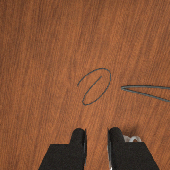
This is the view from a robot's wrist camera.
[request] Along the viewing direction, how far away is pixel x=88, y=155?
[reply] About 47.9 centimeters.
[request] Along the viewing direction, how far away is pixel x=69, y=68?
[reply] About 41.6 centimeters.
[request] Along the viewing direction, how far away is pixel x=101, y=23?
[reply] About 37.9 centimeters.
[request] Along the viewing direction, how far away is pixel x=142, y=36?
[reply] About 37.7 centimeters.
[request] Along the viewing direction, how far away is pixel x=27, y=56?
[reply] About 41.9 centimeters.
